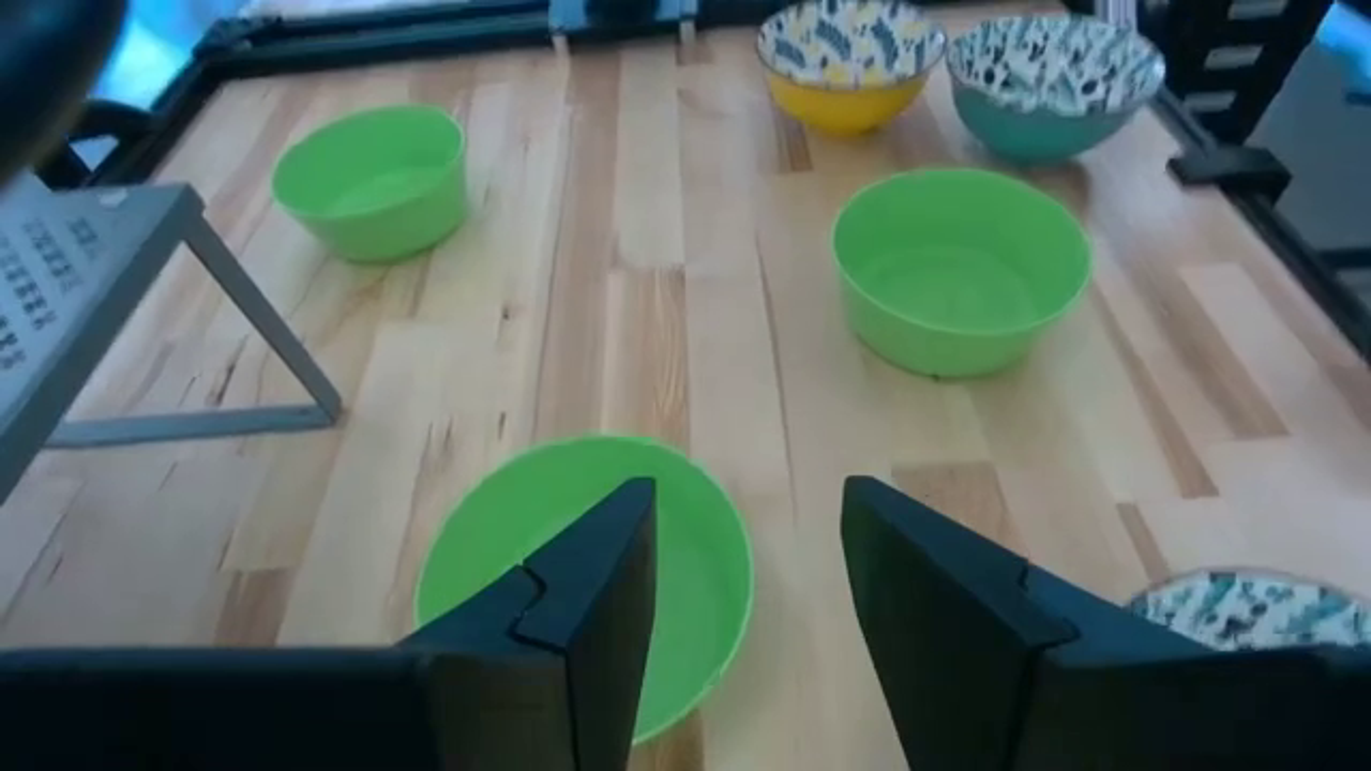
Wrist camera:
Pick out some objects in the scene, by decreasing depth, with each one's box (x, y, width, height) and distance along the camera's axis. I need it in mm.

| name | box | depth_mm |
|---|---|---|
| yellow patterned bowl | [756, 0, 191, 135] | 498 |
| patterned plate | [758, 0, 189, 88] | 494 |
| green bowl | [272, 105, 195, 158] | 476 |
| teal patterned bowl | [947, 15, 218, 148] | 460 |
| patterned plate | [949, 15, 216, 101] | 449 |
| green bowl | [833, 169, 257, 208] | 382 |
| green bowl | [416, 437, 338, 304] | 281 |
| gray metal rack | [0, 180, 341, 319] | 230 |
| patterned plate | [1129, 570, 242, 81] | 216 |

